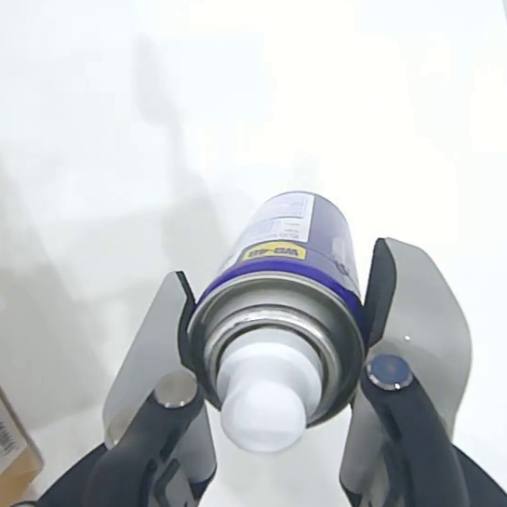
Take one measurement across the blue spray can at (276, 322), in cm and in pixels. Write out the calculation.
True size ≈ 3.9 cm
Edge pixels: (190, 336), (361, 309)
Size in the image = √((361 - 190)² + (336 - 309)²) = 173 px
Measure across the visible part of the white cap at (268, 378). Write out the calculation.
True size ≈ 2.4 cm
Edge pixels: (268, 326), (268, 452)
Size in the image = 452 - 326 = 126 px
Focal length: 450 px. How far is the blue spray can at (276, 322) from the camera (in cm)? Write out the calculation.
Distance from the camera = focal length · true size / size in the image = 450 · 3.9 / 173 = 10.1 cm
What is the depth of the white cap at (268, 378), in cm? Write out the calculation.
Distance from the camera = focal length · true size / size in the image = 450 · 2.4 / 126 = 8.6 cm
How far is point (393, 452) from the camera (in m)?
0.079
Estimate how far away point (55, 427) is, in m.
0.295
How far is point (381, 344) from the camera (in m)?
0.095
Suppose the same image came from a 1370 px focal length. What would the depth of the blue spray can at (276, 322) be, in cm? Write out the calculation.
Distance from the camera = focal length · true size / size in the image = 1370 · 3.9 / 173 = 30.9 cm
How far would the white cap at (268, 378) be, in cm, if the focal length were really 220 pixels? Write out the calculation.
Distance from the camera = focal length · true size / size in the image = 220 · 2.4 / 126 = 4.2 cm
